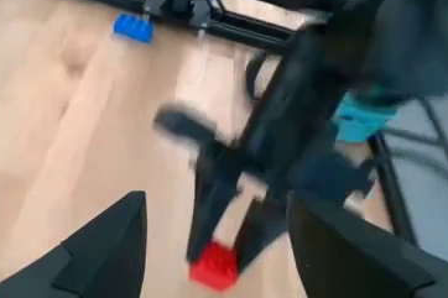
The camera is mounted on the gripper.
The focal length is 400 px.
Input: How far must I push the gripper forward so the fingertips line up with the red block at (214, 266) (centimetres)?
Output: about 15.5 cm
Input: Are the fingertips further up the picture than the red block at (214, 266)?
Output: yes
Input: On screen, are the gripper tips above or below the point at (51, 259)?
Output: above
